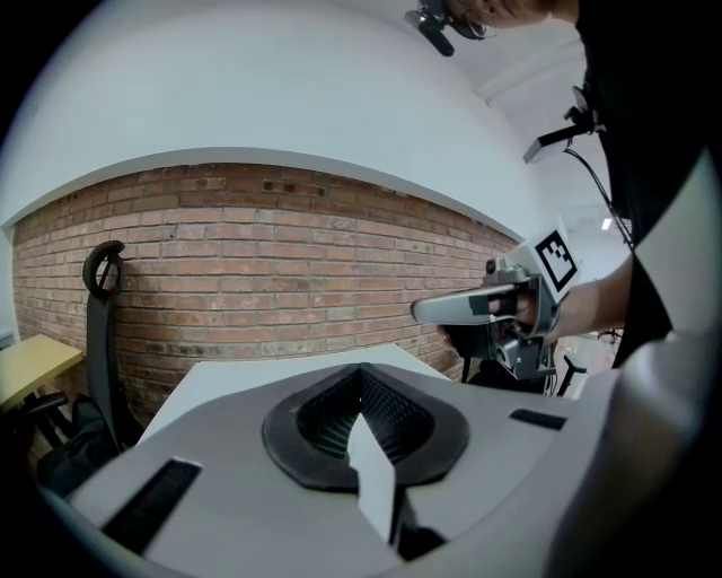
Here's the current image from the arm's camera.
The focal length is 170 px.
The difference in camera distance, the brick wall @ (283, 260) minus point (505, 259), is 36.2cm.
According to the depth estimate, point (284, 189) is 51.3cm from the camera.
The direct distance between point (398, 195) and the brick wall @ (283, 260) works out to 55.8cm.
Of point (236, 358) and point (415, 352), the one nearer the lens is point (236, 358).
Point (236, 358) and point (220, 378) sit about 10.9cm from each other.
